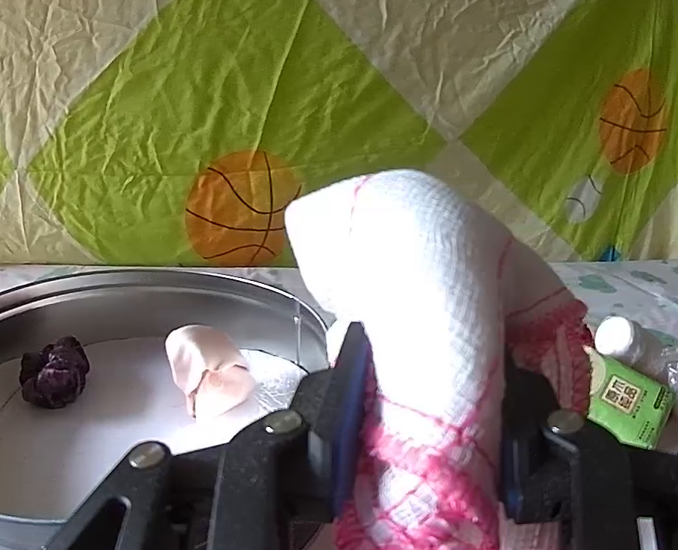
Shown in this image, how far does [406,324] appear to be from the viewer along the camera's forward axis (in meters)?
0.09

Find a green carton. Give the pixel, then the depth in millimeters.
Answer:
[632,402], 210 millimeters

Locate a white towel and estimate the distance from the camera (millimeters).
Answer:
(416,308), 93 millimeters

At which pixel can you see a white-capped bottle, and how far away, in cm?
(617,334), 25.4 cm

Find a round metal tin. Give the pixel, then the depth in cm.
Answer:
[88,301], 33.1 cm

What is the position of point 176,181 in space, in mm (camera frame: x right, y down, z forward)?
(-194, -103, 505)

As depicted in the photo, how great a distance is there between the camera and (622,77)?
1.682 feet

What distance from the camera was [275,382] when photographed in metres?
0.30

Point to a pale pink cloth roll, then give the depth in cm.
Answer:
(211, 368), 25.3 cm

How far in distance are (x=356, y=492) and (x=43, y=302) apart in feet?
1.05

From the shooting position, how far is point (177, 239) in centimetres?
53.5

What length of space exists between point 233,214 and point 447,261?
461mm

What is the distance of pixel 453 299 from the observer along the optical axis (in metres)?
0.09

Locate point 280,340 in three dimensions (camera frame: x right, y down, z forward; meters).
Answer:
(-0.043, 0.047, 0.323)

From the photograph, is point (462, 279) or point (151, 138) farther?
point (151, 138)

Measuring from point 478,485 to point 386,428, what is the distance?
0.069 ft

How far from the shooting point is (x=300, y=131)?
49.7cm

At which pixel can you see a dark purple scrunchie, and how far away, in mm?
[54,372], 247 mm

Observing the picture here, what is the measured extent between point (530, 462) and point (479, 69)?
1.715 feet

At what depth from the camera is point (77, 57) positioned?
44.1 centimetres

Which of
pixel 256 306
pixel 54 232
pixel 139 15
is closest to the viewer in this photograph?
pixel 256 306

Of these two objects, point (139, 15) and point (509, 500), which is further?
point (139, 15)

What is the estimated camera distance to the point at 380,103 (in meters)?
0.49
